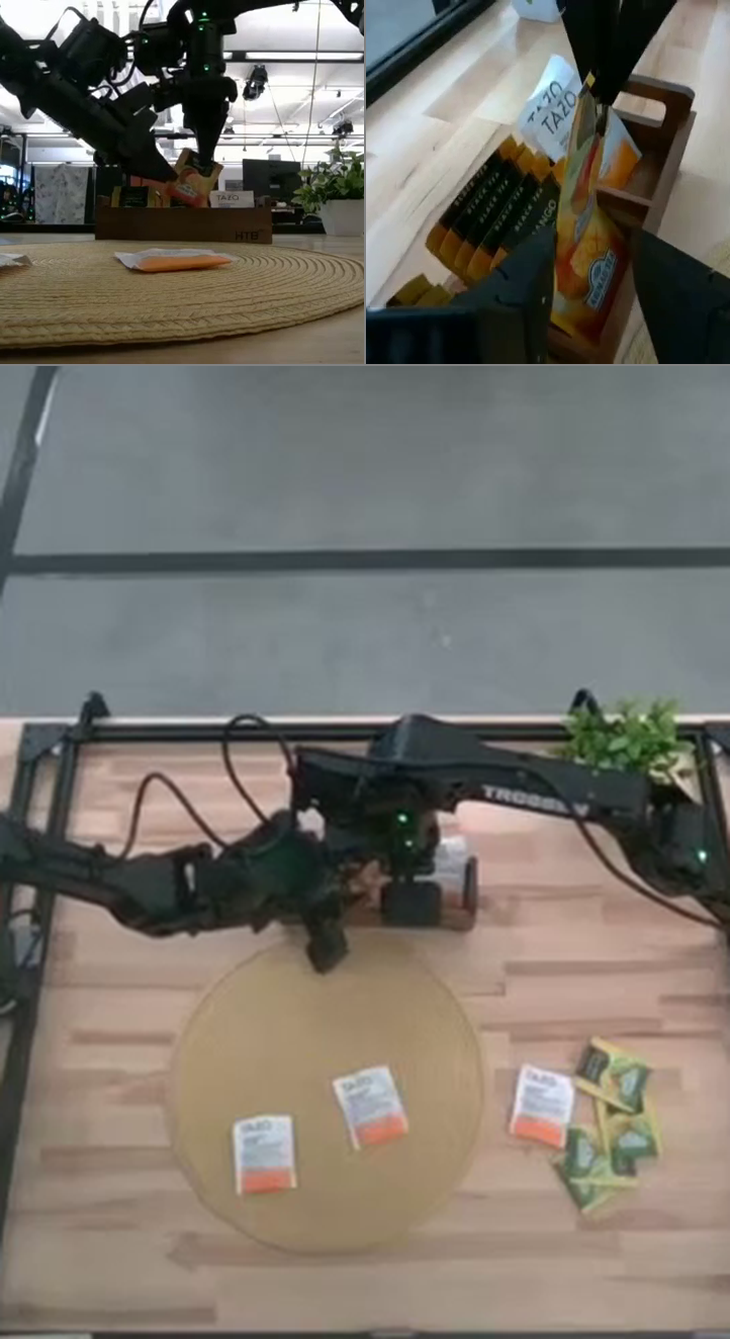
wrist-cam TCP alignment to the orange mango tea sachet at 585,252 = left: 0.1 cm / down: 3.3 cm
